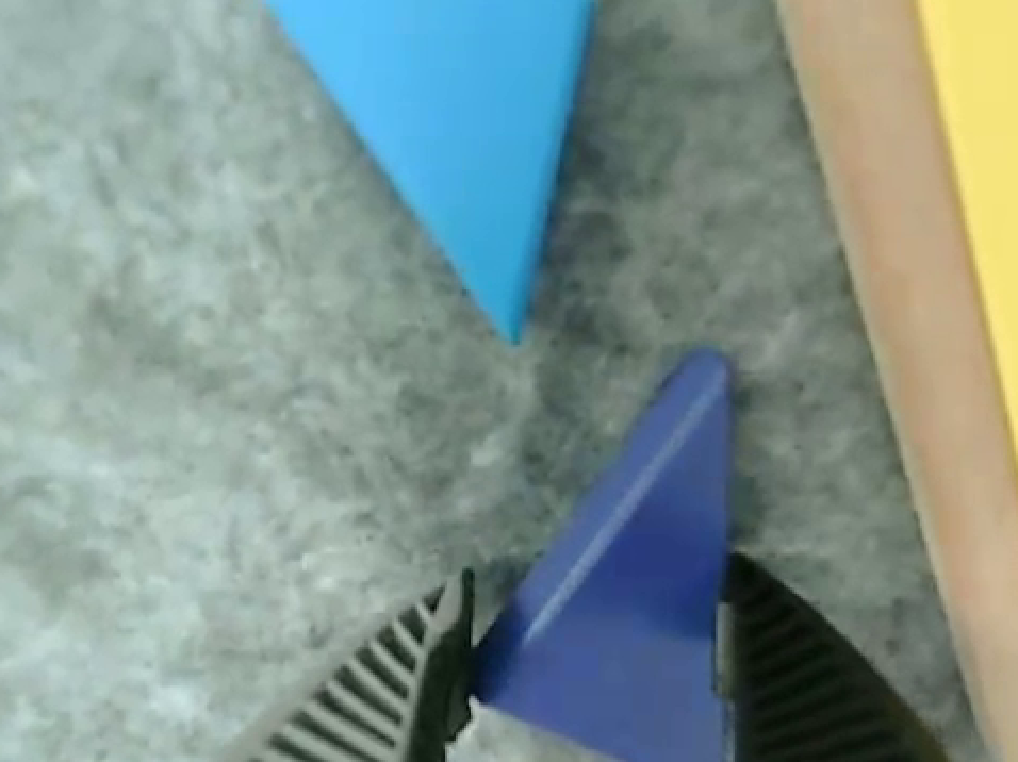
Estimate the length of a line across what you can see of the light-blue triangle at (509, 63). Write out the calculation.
Physical size ≈ 2.2 cm
Opposite edges: (378, 156), (590, 7)
Apparent size = √((590 - 378)² + (156 - 7)²) = 259 px
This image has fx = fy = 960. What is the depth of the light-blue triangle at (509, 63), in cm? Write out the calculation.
Depth = focal length · physical size / apparent size = 960 · 2.2 / 259 = 8.2 cm
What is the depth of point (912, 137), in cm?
8.5
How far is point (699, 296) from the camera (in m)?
0.10
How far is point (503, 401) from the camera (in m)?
0.10
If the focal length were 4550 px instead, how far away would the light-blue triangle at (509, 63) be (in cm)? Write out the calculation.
Depth = focal length · physical size / apparent size = 4550 · 2.2 / 259 = 38.6 cm
